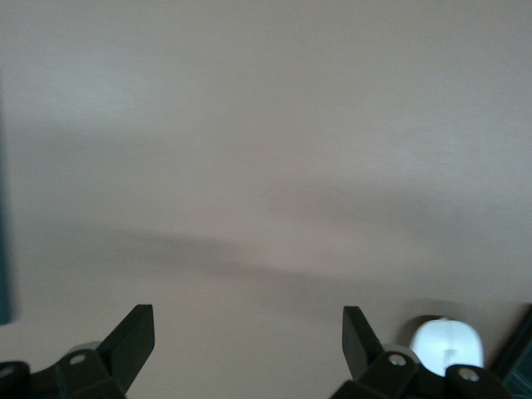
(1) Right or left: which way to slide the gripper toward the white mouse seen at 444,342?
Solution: right
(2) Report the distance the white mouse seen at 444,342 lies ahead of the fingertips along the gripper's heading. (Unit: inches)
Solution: 3.4
